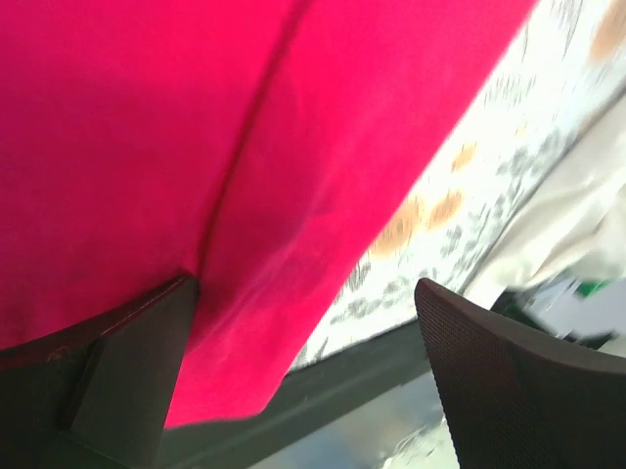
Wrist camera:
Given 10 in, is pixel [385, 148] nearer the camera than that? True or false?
True

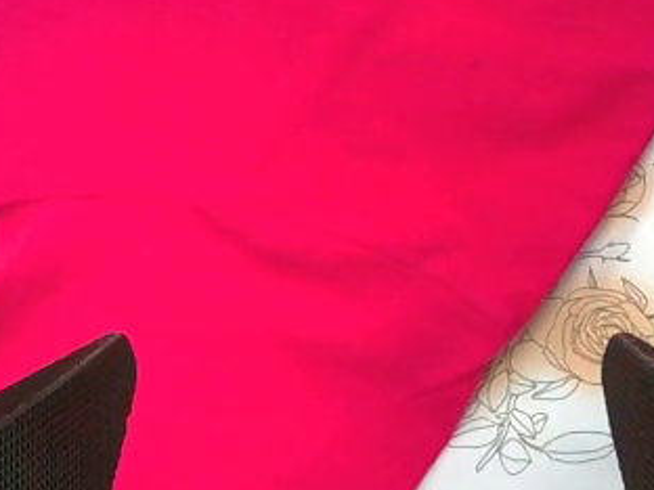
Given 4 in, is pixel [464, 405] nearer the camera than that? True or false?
False

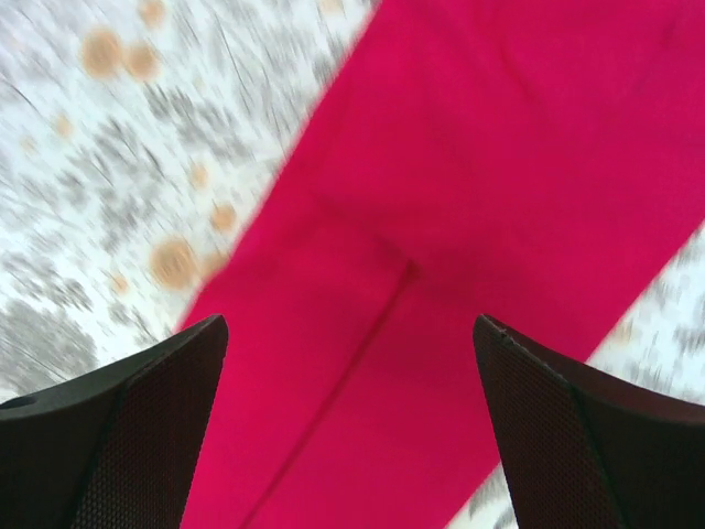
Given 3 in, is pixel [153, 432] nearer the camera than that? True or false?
False

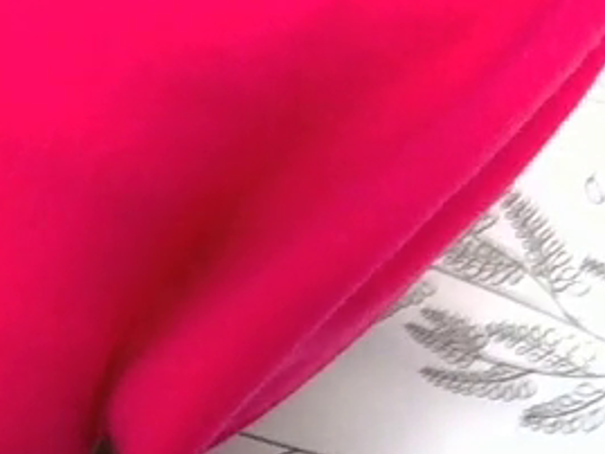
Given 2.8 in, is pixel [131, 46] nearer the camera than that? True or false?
False

